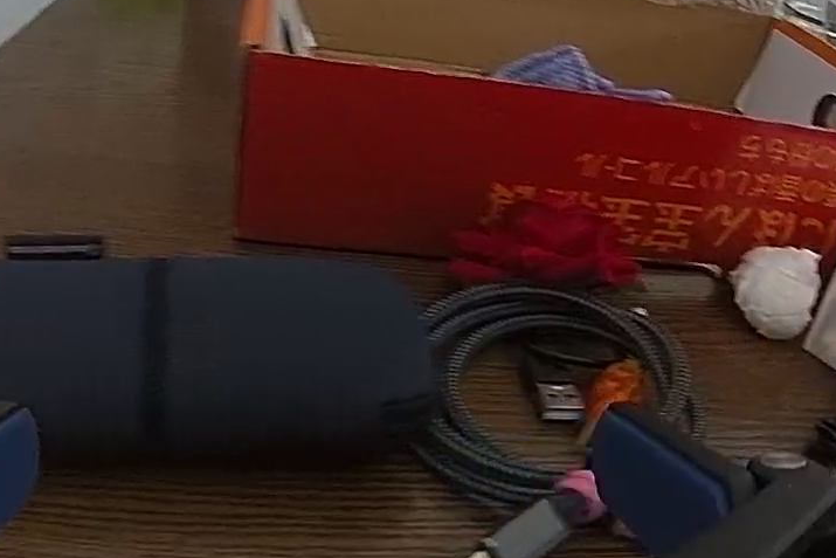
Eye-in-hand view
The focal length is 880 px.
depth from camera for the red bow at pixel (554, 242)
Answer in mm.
271 mm
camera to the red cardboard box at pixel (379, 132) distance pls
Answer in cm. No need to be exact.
29 cm
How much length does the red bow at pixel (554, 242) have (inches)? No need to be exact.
2 in
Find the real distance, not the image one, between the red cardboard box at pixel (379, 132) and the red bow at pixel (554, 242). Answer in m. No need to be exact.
0.07 m
